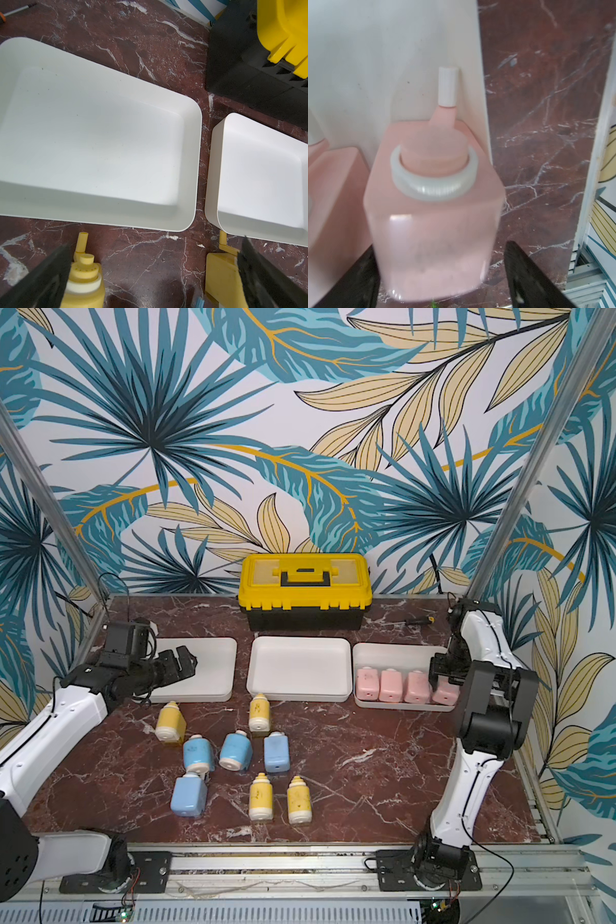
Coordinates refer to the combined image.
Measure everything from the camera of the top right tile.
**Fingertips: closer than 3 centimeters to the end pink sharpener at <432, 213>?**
no

